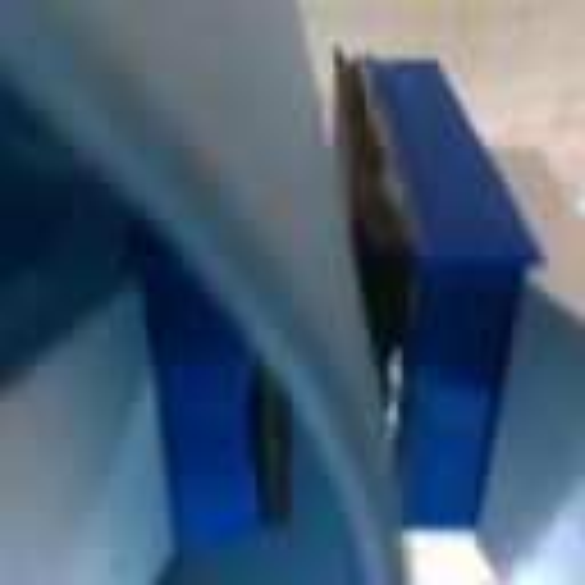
* **the point at (495, 57) depth (from camera):** 0.163 metres.
* **the point at (505, 79) observed depth:** 0.167 metres.
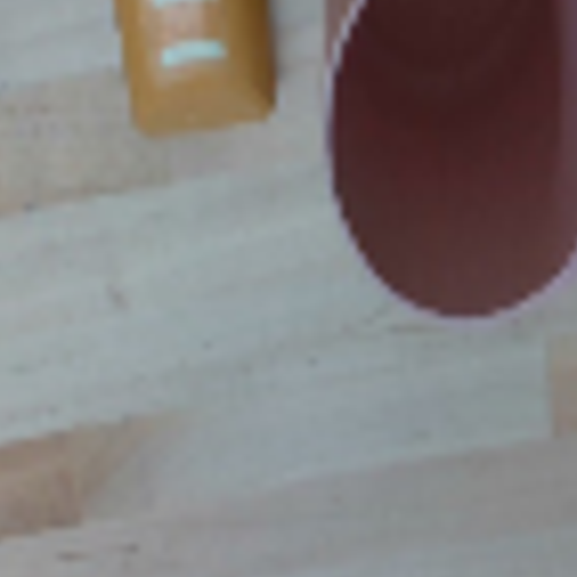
* **the point at (166, 524) depth (from camera):** 0.420 metres.
* **the point at (190, 304) observed depth:** 0.380 metres.
